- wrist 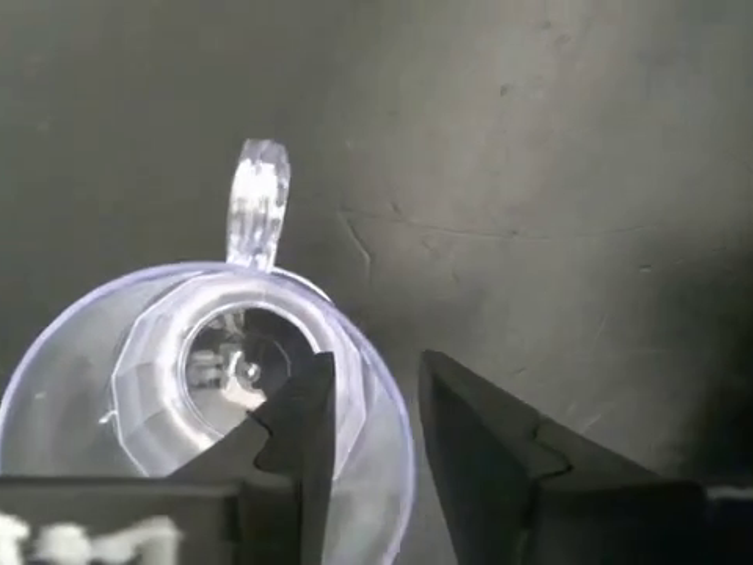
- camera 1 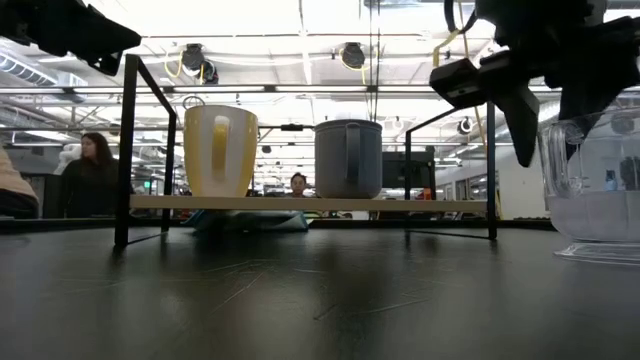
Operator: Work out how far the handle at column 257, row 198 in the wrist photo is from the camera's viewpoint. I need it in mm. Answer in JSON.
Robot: {"value_mm": 170}
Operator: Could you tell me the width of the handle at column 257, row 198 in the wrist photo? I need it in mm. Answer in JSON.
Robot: {"value_mm": 19}
